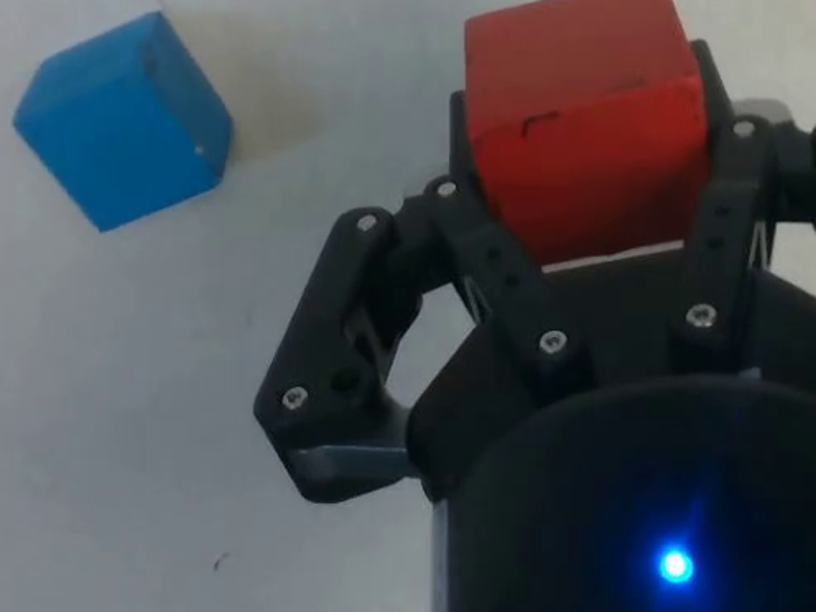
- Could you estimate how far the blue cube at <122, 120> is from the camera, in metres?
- 0.332 metres.
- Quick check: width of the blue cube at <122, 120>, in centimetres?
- About 6.5 centimetres, judging by the image.
